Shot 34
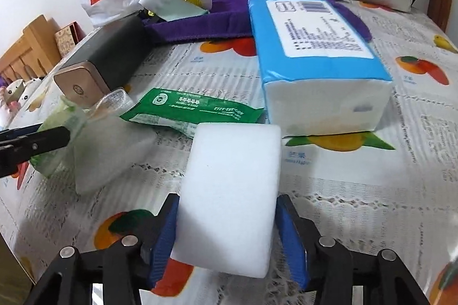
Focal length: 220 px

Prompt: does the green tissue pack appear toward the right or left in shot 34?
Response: left

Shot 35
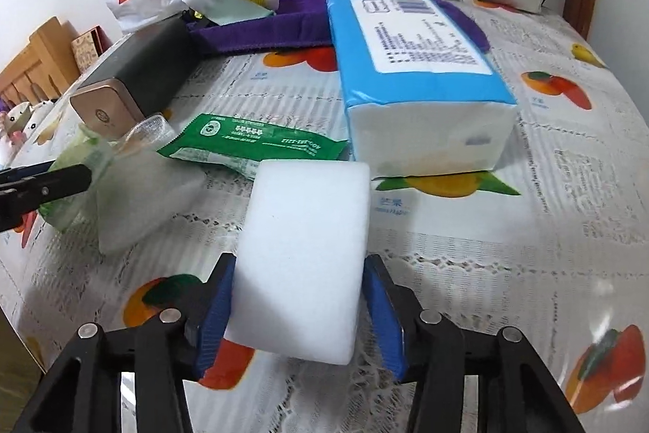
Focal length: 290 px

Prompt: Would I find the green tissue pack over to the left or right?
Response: left

